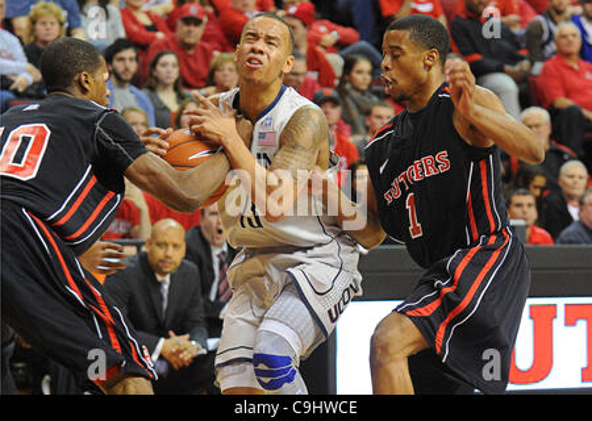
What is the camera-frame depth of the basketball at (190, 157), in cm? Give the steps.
Opposite edges: (173, 131), (224, 193)
True span across the line of sight ~ 34.6 cm
Apparent span = sqrt((224 - 173)**2 + (193 - 131)**2) = 80 px
Focal length ~ 1870 px
Depth = focal length * true span / apparent span = 1870 * 34.6 / 80 = 808.8 cm
